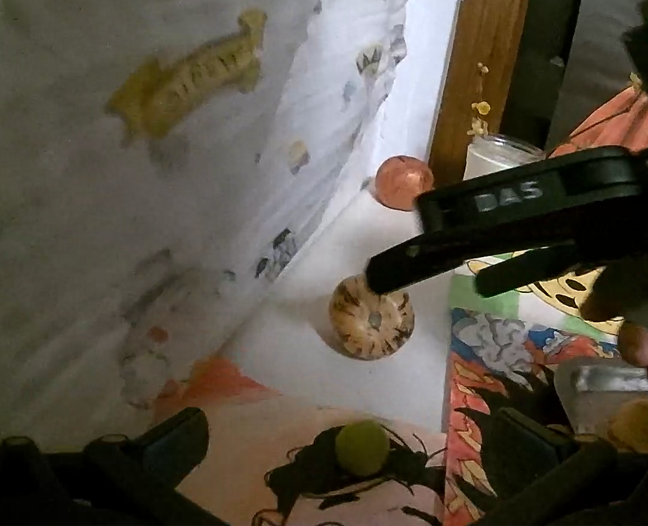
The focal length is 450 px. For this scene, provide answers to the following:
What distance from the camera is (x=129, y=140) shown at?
0.098 metres

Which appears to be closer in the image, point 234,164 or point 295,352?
point 234,164

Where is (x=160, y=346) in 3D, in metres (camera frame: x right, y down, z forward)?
(-0.057, 0.028, 0.145)

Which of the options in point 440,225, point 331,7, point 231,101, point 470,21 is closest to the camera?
point 231,101

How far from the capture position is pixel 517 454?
0.349 feet

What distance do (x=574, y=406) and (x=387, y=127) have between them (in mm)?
407

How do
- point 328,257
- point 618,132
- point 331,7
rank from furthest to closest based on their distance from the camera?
point 618,132
point 328,257
point 331,7

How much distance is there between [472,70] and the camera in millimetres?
468

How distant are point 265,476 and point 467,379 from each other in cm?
14.1

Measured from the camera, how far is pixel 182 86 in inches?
4.38

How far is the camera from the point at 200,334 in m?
0.180

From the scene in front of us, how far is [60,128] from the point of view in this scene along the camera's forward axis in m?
0.076

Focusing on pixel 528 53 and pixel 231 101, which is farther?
pixel 528 53

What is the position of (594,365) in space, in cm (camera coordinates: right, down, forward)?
(19.0, 6.9, 26.3)

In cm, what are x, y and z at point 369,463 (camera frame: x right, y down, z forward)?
(2.0, 9.1, 18.6)

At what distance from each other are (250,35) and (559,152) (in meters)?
0.689

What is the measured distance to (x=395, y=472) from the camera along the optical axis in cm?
19.4

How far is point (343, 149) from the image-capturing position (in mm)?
273

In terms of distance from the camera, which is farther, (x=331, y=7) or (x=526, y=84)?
(x=526, y=84)

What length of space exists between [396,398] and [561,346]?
0.489 ft

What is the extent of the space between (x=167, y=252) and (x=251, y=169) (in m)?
0.061

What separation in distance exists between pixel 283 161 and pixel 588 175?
15.1 centimetres

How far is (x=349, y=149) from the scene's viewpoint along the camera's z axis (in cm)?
28.6
